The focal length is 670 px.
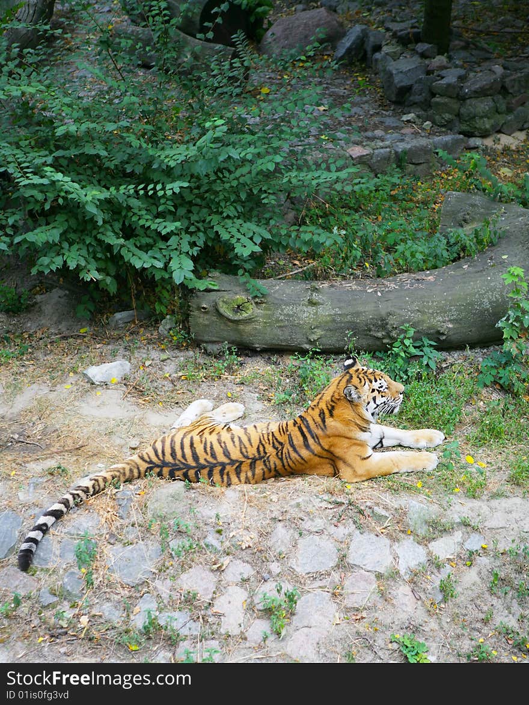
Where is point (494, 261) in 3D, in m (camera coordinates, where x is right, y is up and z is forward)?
(2.11, 0.84, 6.13)

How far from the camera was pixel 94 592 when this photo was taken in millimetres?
3885

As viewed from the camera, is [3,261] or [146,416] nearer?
[146,416]

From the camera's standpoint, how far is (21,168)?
19.5 feet

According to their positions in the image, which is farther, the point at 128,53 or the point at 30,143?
the point at 128,53

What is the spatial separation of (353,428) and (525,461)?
4.20 ft

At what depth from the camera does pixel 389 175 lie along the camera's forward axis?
8.34m

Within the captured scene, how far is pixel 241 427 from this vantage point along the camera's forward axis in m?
5.16

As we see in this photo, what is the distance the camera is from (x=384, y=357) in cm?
591

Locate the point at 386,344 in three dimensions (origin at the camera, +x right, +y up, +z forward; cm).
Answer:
(107, 7, 589)

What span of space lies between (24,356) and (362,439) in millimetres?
3440

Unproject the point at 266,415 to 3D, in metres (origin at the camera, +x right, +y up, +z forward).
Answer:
(0.02, -0.51, 5.39)

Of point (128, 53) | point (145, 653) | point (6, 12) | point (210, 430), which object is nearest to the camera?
point (145, 653)

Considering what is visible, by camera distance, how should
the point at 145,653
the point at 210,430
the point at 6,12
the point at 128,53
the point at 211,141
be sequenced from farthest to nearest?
1. the point at 128,53
2. the point at 6,12
3. the point at 211,141
4. the point at 210,430
5. the point at 145,653

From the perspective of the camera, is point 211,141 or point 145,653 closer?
point 145,653

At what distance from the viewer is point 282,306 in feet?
19.6

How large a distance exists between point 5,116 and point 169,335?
2.49 metres

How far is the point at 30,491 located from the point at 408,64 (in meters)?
8.19

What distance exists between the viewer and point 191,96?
6.25 meters

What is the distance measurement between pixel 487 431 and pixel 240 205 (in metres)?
2.89

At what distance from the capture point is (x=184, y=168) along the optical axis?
224 inches

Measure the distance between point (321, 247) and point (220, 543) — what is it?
122 inches

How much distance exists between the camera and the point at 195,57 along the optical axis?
6.36m
